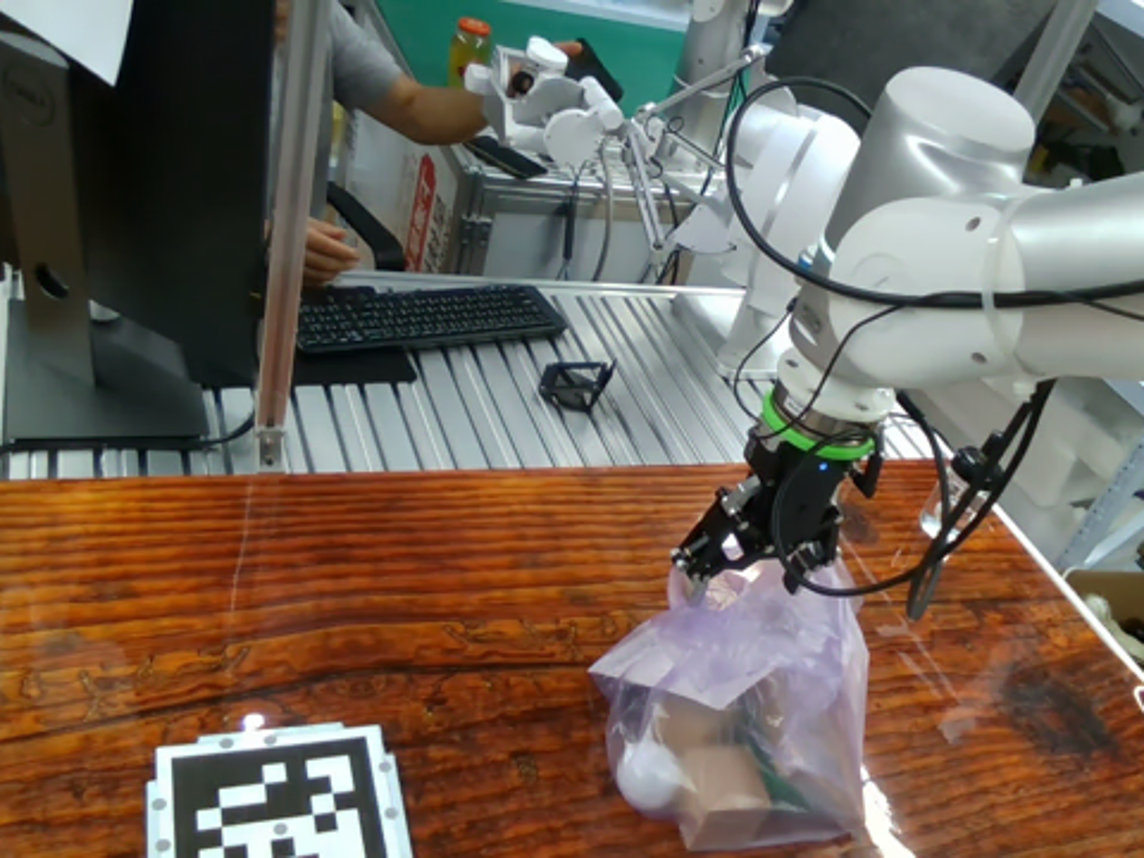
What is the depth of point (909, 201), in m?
0.55
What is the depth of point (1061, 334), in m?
0.48
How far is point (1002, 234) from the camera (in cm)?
50.1
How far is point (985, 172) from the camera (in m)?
0.60
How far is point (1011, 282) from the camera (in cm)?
49.6
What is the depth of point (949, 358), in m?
0.53
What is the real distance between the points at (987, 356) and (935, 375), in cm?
3.3
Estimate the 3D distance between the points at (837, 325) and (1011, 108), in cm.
17.7
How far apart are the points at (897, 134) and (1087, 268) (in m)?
0.22
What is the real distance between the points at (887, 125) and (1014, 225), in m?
0.19
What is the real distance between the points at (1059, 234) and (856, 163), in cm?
23.9
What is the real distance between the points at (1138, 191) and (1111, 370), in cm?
7.9
